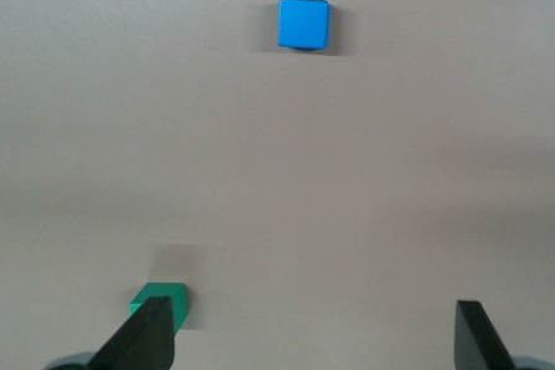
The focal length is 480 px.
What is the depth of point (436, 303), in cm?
61.3
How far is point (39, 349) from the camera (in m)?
0.63
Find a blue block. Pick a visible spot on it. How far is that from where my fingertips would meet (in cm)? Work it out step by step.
Where the fingertips would meet: pixel (319, 312), depth ≈ 16.4 cm
Blue block: pixel (302, 16), depth ≈ 48.7 cm
Ahead = object depth - fingertip depth = 48.7 - 16.4 = 32.3 cm
Right of the fingertips ≈ -3.8 cm
Down from the fingertips ≈ -18.2 cm
Total distance = √(ahead² + right² + down²) = √(32.3² + (-3.8)² + (-18.2)²) = 37.3 cm
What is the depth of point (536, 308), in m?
0.61
